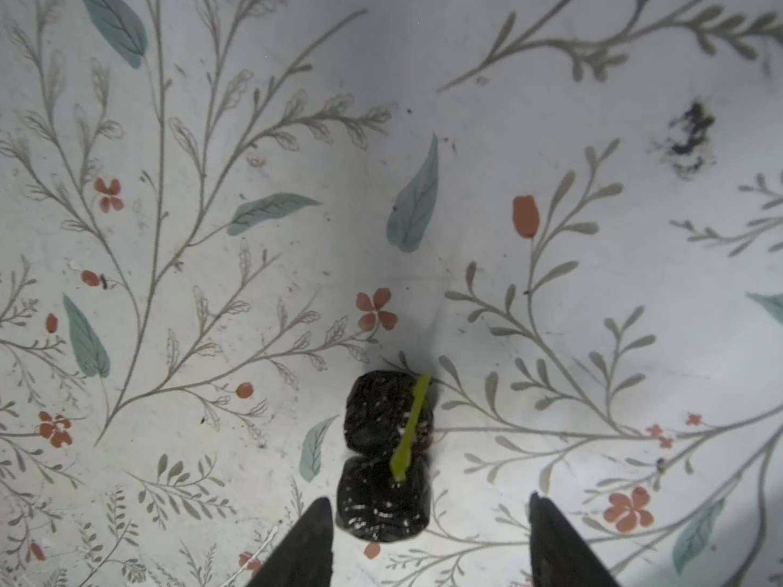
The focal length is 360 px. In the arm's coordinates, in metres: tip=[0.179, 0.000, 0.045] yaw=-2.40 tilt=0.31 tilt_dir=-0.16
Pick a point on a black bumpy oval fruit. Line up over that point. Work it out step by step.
Black bumpy oval fruit: pixel (382, 510)
Where the gripper would land: (448, 444)
Offset right in the image ≈ -0.017 m
Offset up in the image ≈ -0.009 m
Image right, in the arm's axes = (cos(yaw), sin(yaw)) = (cos(-2.40), sin(-2.40)) = (-0.737, -0.675)
Image up, in the arm's axes = (-sin(yaw), cos(yaw)) = (0.675, -0.737)
Move = offset right × image right + offset up × image up = -0.017 × (-0.737, -0.675) + (-0.009) × (0.675, -0.737) = (0.006, 0.018) m
Target = tip + move = (0.179, 0.000) + (0.006, 0.018) = (0.185, 0.018) m
Length of the move = √(0.006² + 0.018²) = 0.019 m
Already lined up (within 0.02 m)? 0.019 < 0.02, so yes
